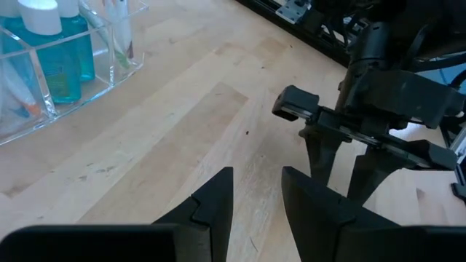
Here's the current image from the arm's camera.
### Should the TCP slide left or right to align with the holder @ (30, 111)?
left

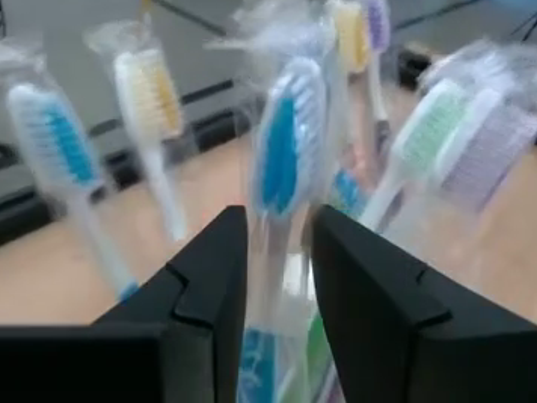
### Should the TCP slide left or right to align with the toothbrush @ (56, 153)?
left

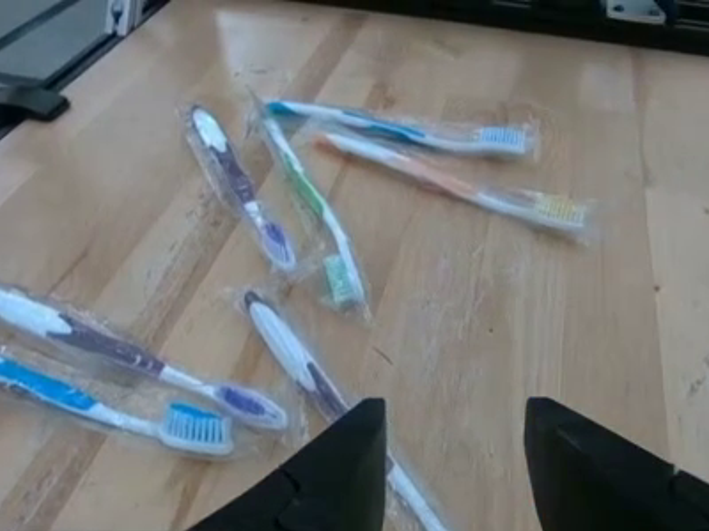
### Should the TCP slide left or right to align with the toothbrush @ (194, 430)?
left

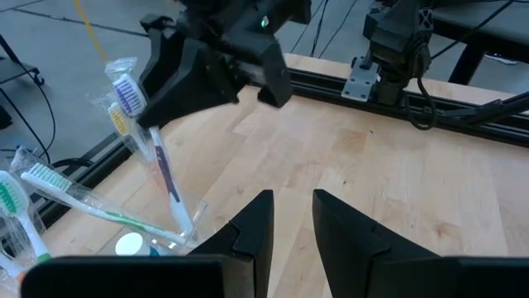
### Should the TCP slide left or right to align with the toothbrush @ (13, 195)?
left

